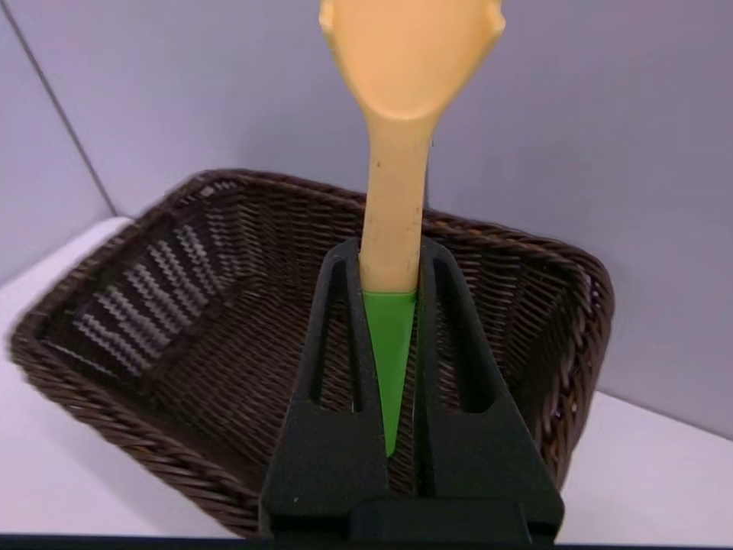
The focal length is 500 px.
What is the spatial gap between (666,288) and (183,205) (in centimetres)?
31.0

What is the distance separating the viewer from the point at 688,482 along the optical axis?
281mm

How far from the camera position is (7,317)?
44.2 centimetres

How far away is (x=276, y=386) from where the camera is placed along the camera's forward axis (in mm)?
335

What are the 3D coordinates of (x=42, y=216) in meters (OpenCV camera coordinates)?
(-0.337, -0.061, 0.495)

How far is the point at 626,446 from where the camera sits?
0.986 feet

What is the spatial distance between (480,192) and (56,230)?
458 mm

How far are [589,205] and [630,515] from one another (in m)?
0.167

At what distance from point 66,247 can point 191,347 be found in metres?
0.260

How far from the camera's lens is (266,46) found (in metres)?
0.302

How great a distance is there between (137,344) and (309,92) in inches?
8.21

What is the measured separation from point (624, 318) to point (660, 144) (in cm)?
10.4

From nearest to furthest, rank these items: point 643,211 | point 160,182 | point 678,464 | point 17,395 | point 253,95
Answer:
1. point 643,211
2. point 678,464
3. point 253,95
4. point 17,395
5. point 160,182

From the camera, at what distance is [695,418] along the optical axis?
0.986ft

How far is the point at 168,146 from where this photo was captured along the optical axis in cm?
42.5

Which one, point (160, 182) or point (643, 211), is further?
point (160, 182)

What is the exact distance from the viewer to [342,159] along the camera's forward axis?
327 millimetres

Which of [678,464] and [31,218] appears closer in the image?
[678,464]

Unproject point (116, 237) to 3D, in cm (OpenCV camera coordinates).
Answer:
(-17.0, -2.6, 32.6)

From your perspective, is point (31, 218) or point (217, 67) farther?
point (31, 218)

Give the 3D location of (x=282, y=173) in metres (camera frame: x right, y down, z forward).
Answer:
(-0.063, -0.076, 0.367)

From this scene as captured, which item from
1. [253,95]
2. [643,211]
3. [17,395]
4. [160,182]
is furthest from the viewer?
[160,182]

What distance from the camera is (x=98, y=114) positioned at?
0.452 m
